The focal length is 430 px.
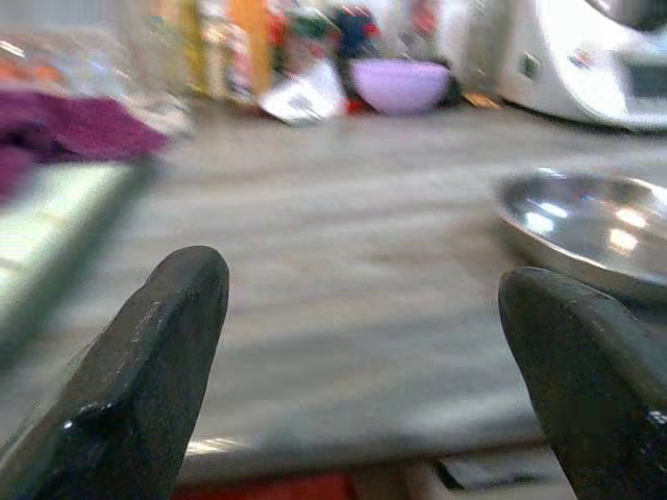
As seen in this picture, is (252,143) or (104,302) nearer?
(104,302)

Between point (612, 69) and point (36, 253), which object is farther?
point (612, 69)

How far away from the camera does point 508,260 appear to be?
27.1 centimetres

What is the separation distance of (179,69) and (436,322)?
57.6 cm

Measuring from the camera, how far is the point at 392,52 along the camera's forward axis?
0.716 m

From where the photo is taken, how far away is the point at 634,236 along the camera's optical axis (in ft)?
0.934

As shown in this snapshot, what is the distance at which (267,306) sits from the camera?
0.231 meters

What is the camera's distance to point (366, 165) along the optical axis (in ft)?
1.404

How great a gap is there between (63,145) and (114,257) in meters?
0.141

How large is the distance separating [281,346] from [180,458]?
131mm

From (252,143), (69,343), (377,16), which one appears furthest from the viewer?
(377,16)

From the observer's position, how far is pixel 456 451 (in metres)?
0.175

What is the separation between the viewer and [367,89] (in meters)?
0.609

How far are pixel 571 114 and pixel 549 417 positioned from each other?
24.21 inches

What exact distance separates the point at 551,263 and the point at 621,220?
3.93 inches

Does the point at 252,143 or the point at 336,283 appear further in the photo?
the point at 252,143

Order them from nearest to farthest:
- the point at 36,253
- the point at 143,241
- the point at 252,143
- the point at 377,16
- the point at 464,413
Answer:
the point at 464,413
the point at 36,253
the point at 143,241
the point at 252,143
the point at 377,16

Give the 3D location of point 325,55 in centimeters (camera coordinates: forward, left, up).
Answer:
(62.3, 1.9, 28.6)

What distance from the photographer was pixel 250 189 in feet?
1.223

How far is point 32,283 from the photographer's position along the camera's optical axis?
21.1 cm

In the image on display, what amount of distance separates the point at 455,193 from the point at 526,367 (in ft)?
0.966

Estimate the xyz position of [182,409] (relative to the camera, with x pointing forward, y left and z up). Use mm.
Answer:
(74, 28, -29)

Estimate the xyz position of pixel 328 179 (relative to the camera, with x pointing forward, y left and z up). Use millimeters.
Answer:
(393, 9, 64)
